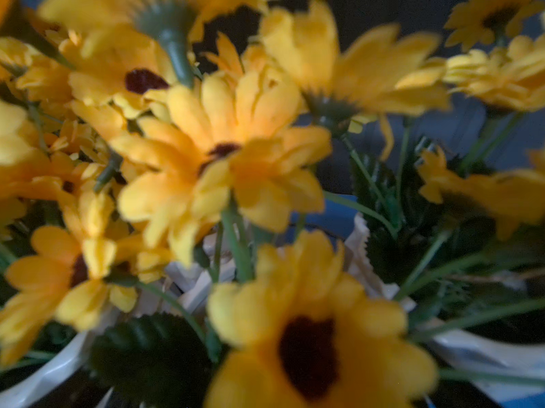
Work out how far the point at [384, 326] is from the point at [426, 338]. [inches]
3.0 inches

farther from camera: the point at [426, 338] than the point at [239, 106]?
yes

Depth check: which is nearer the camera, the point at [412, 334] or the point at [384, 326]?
the point at [384, 326]

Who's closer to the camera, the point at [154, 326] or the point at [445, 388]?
the point at [445, 388]

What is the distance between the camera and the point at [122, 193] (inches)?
3.1 inches

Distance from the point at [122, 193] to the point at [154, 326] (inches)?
1.9 inches

